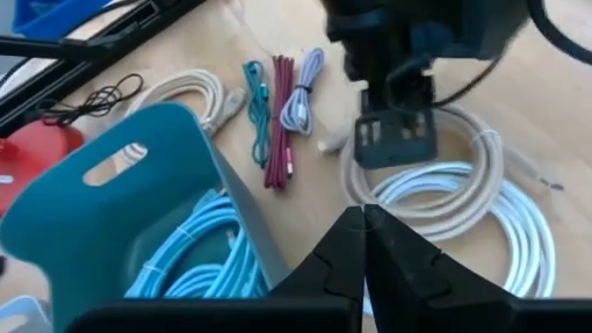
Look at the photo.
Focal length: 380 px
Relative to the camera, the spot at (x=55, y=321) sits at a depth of 30.6cm.
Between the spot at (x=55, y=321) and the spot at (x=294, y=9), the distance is 42.7cm.
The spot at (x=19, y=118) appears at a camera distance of 59.4cm.
